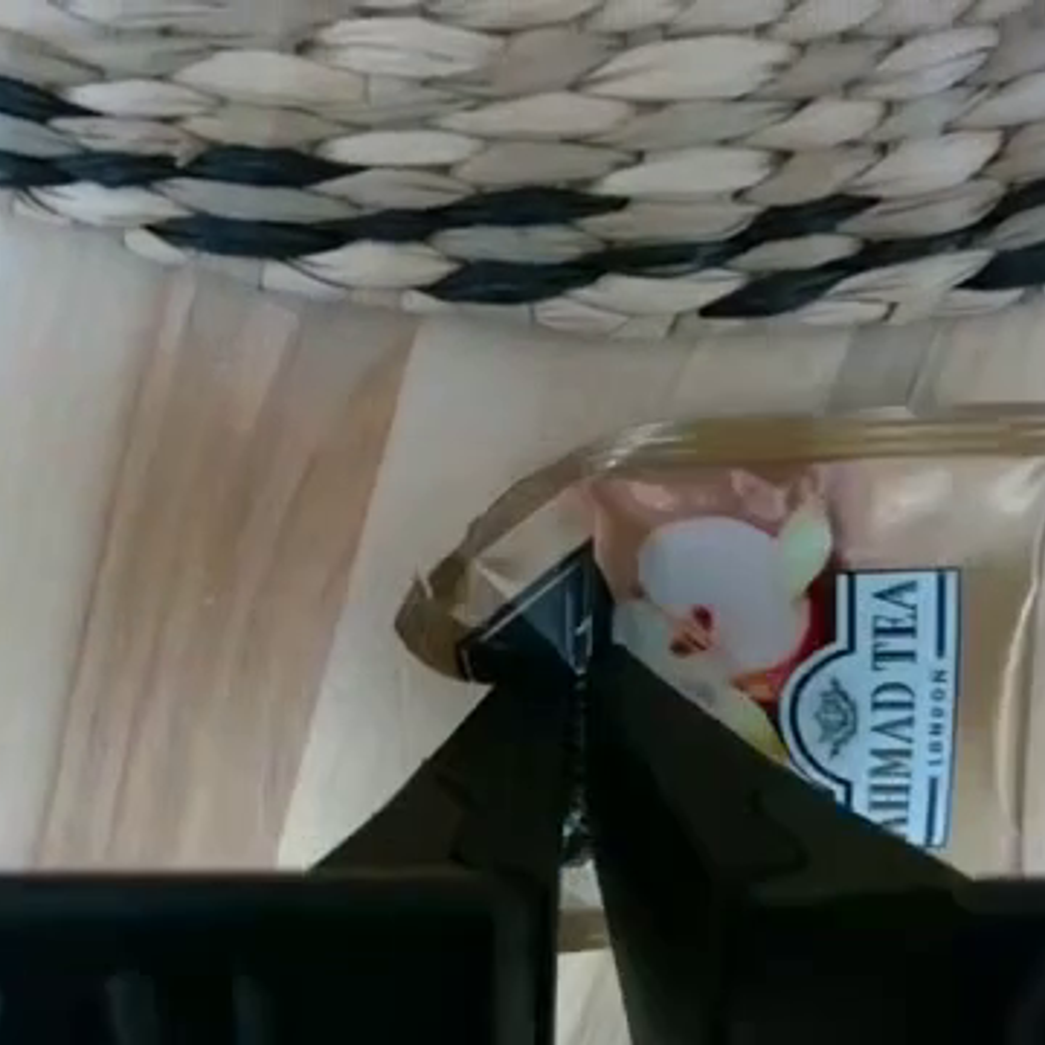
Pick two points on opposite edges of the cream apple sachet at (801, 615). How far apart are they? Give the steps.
Physical size ≈ 5.8 cm
Endpoints: (434, 571), (1027, 642)
Apparent size = √((1027 − 434)² + (642 − 571)²) = 597 px
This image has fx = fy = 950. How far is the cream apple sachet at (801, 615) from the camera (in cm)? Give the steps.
Distance = focal length × physical size / apparent size = 950 × 5.8 / 597 = 9.2 cm
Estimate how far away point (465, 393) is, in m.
0.084
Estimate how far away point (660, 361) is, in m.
0.083
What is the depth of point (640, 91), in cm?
7.3
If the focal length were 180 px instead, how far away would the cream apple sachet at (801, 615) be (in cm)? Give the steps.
Distance = focal length × physical size / apparent size = 180 × 5.8 / 597 = 1.7 cm
